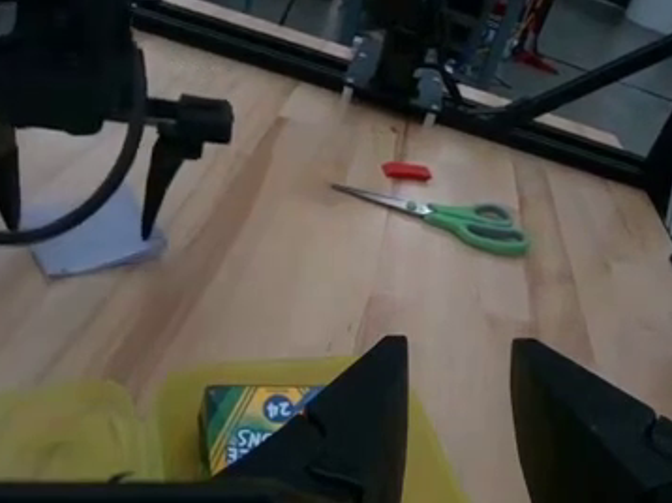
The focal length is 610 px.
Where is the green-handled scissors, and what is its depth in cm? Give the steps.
Pixel: (485, 228)
Opposite edges: (335, 189), (528, 237)
Span in the image = sqrt((528 - 335)^2 + (237 - 189)^2) = 199 px
Physical span ≈ 18.7 cm
Distance from the camera = focal length * physical span / span in the image = 610 * 18.7 / 199 = 57.3 cm
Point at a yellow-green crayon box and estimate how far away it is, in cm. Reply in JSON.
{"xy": [246, 411], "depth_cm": 29.7}
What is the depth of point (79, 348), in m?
0.338
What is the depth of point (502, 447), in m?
0.376
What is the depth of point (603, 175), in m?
0.801
